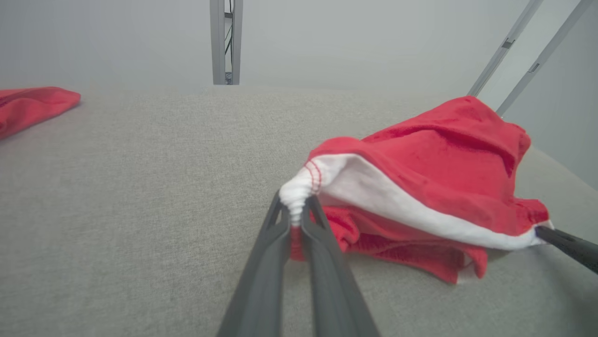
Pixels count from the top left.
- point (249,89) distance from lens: 36.3 centimetres
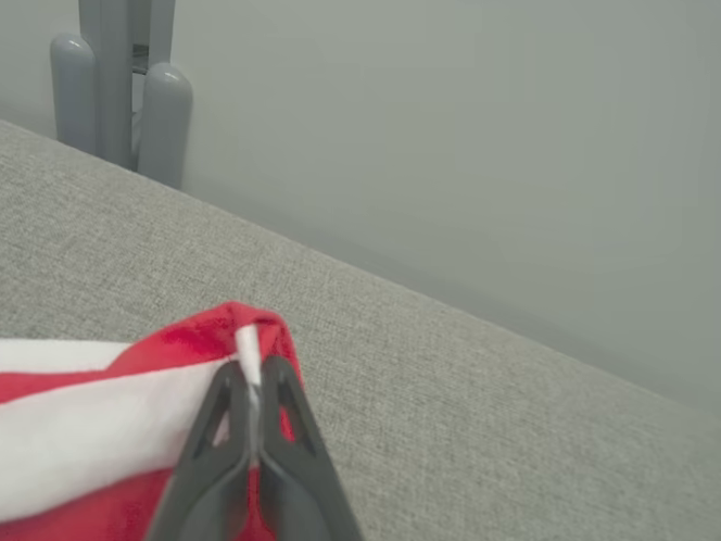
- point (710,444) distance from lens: 19.9 centimetres
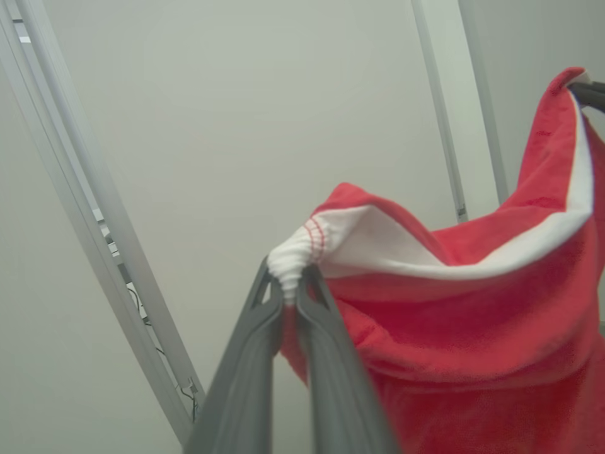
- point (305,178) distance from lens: 68.0 centimetres
